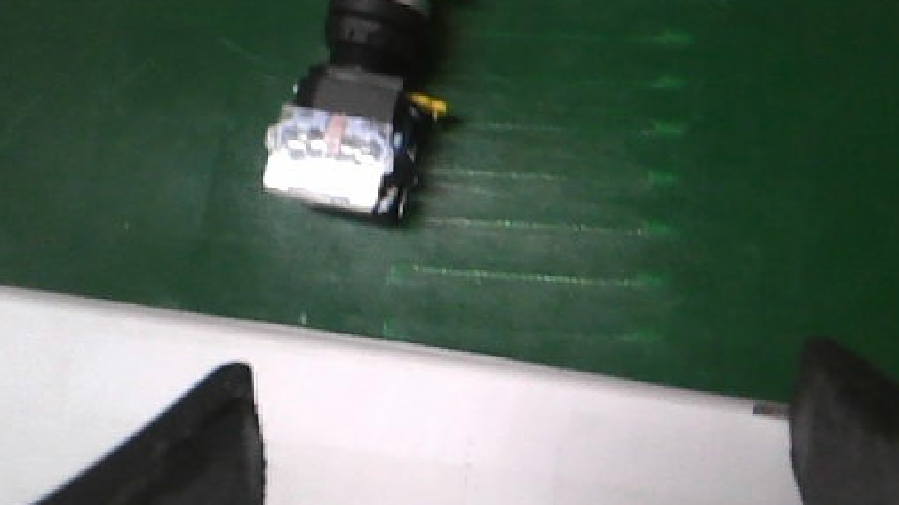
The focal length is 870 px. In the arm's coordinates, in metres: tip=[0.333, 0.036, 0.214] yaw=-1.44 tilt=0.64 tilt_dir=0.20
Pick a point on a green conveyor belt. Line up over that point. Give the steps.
Green conveyor belt: pixel (750, 130)
Going straight down, the gripper lands at: (569, 429)
Gap right in the image ≈ 0.058 m
Gap up in the image ≈ 0.083 m
Image right, in the arm's axes = (cos(yaw), sin(yaw)) = (cos(-1.44), sin(-1.44)) = (0.130, -0.991)
Image up, in the arm's axes = (-sin(yaw), cos(yaw)) = (0.991, 0.130)
Move = gap right × image right + gap up × image up = 0.058 × (0.130, -0.991) + 0.083 × (0.991, 0.130) = (0.090, -0.047) m
Goal = tip + move = (0.333, 0.036) + (0.090, -0.047) = (0.423, -0.011) m
Distance to move = √(0.090² + (-0.047)²) = 0.102 m
Lined up before the move (within 0.02 m)? 0.102 ≥ 0.02, so no
